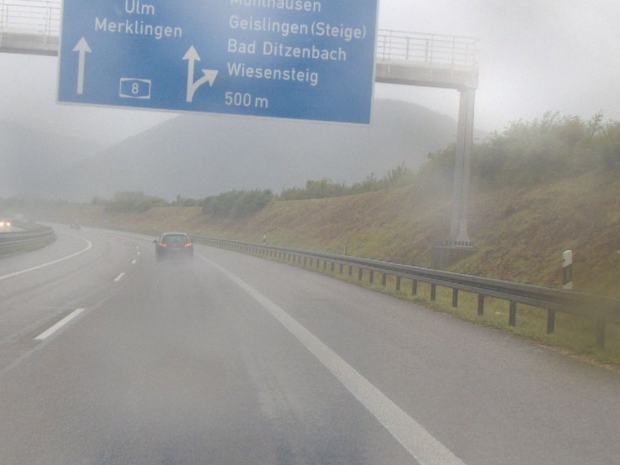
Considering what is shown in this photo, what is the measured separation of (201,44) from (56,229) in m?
7.91

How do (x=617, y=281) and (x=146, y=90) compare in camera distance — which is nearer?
(x=617, y=281)

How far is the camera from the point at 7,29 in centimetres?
3459

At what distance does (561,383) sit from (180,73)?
26.9 m

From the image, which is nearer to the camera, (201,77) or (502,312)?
(502,312)

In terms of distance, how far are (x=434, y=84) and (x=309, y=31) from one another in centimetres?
467

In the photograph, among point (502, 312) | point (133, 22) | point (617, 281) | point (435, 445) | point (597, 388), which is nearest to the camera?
point (435, 445)

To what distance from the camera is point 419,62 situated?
120ft

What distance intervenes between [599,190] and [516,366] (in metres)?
24.5

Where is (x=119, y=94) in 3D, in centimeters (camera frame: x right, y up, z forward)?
(-656, 455, 3540)

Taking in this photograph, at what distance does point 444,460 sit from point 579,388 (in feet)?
12.5

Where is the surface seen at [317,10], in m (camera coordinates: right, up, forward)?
(0.24, 7.38, 36.28)

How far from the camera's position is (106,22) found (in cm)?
3528

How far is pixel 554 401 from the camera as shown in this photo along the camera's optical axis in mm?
9827

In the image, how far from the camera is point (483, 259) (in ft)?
114

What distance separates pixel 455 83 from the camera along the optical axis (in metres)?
36.4

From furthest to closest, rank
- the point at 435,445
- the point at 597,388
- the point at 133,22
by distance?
1. the point at 133,22
2. the point at 597,388
3. the point at 435,445

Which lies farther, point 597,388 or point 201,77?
point 201,77

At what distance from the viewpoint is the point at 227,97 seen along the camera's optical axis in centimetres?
3597

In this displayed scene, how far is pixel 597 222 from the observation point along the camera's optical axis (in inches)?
1219

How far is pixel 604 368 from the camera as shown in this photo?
11987 millimetres

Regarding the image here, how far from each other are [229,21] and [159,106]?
147 inches

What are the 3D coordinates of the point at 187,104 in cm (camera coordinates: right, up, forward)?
(-424, 424, 3576)
